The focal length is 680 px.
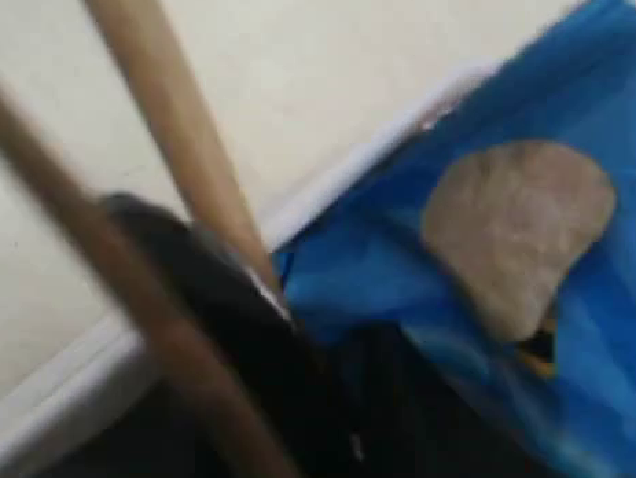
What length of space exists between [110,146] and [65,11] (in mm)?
36

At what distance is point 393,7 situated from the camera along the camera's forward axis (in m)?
0.227

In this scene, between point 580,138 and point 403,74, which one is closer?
point 580,138

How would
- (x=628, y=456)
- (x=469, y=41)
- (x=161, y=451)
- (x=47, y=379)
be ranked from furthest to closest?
(x=469, y=41)
(x=47, y=379)
(x=628, y=456)
(x=161, y=451)

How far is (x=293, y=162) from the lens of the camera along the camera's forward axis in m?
0.200

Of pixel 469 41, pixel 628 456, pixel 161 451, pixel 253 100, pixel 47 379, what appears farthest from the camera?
pixel 469 41

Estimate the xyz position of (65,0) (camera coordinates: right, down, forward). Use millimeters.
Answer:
(-65, -61, 169)

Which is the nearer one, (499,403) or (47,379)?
(499,403)

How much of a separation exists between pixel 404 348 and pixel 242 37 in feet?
0.397

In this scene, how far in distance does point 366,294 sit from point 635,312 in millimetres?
40

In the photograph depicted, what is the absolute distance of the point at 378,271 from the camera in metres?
0.112

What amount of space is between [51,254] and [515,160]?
0.375 feet

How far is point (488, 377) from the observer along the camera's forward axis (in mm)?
105

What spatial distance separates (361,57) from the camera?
0.218m

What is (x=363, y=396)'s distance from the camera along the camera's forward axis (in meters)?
0.113

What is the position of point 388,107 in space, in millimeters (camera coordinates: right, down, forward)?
(23, -43, 221)

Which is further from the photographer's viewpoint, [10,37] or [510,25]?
[510,25]

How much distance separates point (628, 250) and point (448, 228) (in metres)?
0.025

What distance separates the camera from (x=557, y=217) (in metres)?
0.090

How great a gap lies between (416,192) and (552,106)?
0.027m

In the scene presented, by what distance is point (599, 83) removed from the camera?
8.1cm

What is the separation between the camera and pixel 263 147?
0.195 meters

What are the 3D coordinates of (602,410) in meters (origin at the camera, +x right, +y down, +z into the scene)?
(0.038, 0.023, 0.096)
